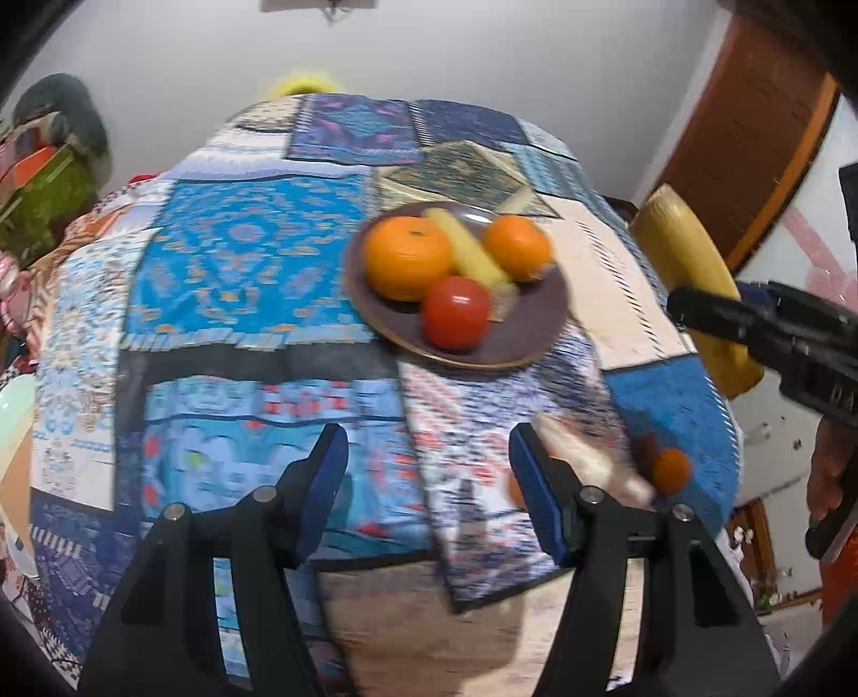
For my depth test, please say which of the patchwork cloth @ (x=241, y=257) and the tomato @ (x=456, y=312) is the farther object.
the patchwork cloth

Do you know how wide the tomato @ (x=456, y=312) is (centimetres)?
approx. 4.4 cm

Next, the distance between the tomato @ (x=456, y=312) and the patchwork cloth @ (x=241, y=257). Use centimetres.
approx. 18.6 cm

